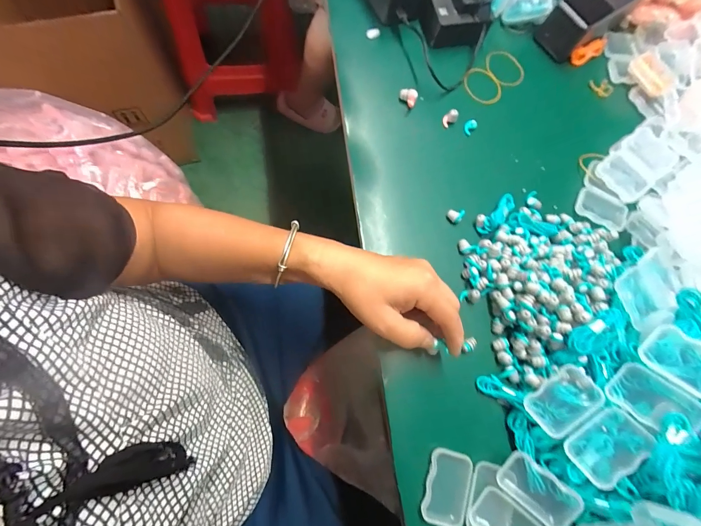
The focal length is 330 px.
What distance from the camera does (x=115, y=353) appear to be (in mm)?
236

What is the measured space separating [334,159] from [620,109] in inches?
32.47

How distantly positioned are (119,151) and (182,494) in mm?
650

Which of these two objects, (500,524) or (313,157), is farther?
(313,157)

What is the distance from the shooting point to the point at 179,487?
239mm

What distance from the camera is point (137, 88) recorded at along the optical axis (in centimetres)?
131.1

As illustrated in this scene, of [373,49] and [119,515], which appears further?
[373,49]

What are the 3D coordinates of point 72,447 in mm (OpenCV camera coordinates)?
(-163, 108, 193)

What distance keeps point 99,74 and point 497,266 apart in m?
1.735

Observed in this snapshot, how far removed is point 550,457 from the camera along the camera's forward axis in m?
0.277

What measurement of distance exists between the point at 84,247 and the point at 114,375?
0.301 feet

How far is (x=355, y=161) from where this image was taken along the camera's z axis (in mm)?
350

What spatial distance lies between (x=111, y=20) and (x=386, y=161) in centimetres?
127.8

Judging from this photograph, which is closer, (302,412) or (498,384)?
(498,384)

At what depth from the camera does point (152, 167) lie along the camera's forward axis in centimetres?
68.7

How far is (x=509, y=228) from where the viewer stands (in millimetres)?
344

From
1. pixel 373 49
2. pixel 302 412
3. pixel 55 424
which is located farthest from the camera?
pixel 302 412

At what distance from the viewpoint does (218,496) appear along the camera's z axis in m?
0.299

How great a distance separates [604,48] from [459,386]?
466mm

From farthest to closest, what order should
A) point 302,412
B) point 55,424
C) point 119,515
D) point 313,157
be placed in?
point 313,157, point 302,412, point 119,515, point 55,424

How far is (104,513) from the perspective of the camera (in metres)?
0.198

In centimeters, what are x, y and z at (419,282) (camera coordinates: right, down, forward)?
(5.2, 1.5, 25.0)

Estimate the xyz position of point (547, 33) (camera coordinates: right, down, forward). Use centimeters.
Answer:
(24.1, -28.2, 40.5)
